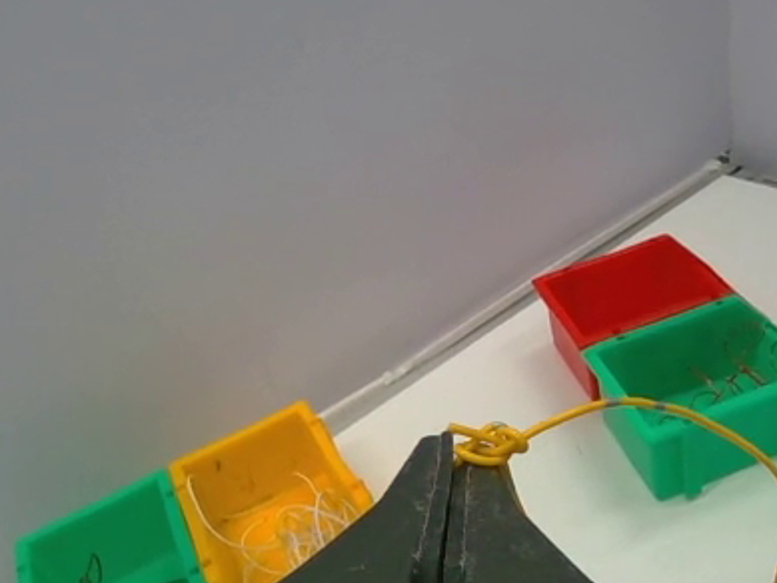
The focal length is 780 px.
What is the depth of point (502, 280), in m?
0.855
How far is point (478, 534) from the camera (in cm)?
9.6
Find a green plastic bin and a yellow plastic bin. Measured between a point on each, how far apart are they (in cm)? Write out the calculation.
Green plastic bin: pixel (126, 546), depth ≈ 61.9 cm
Yellow plastic bin: pixel (268, 492), depth ≈ 66.4 cm
Difference across the image ≈ 10.7 cm
Depth difference = 66.4 - 61.9 = 4.5 cm
Straight-line distance = √(difference across the image² + depth difference²) = √(10.7² + 4.5²) = 11.6 cm
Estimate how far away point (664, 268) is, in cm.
75.1
